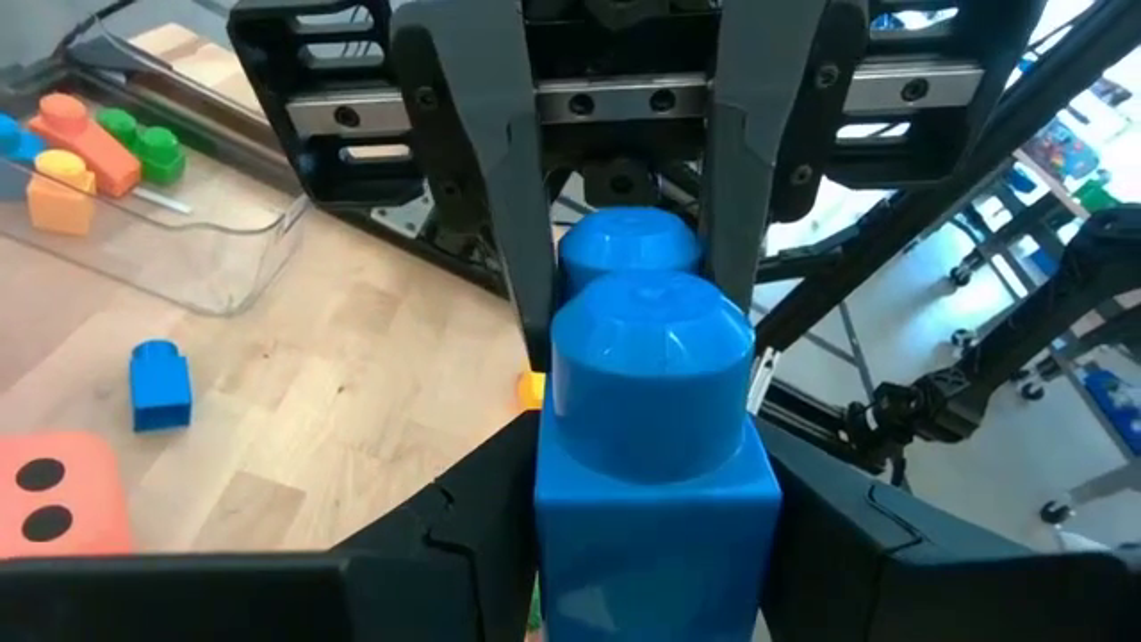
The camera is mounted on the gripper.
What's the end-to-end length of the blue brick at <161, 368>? about 5.8 centimetres
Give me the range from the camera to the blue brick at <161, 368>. about 37.9 centimetres
